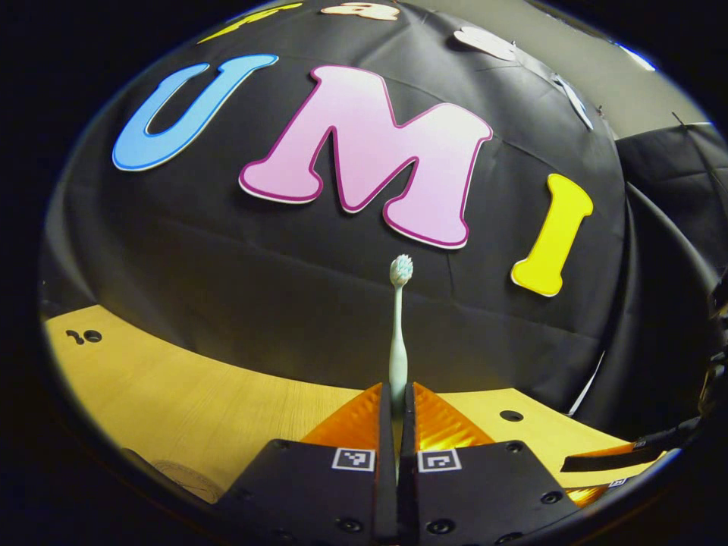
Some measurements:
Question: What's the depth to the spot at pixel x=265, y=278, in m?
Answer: 0.331 m.

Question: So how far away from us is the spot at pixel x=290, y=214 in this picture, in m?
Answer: 0.320 m.

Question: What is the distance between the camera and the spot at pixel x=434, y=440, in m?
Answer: 0.067 m.

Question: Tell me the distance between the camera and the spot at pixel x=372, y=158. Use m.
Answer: 0.322 m.

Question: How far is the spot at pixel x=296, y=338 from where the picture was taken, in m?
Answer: 0.358 m.

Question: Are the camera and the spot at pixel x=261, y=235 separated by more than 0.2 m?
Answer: Yes.

